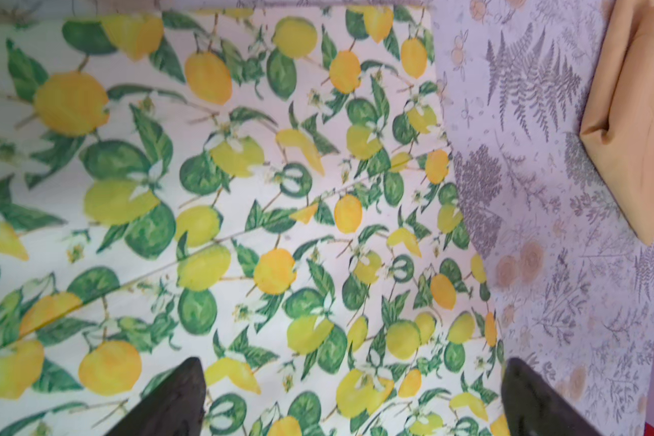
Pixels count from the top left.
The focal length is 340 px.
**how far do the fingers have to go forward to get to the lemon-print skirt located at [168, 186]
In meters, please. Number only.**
0.074

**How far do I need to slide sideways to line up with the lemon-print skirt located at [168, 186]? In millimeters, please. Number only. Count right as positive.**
-86

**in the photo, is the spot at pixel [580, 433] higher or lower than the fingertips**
lower

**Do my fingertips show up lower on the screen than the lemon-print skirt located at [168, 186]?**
yes

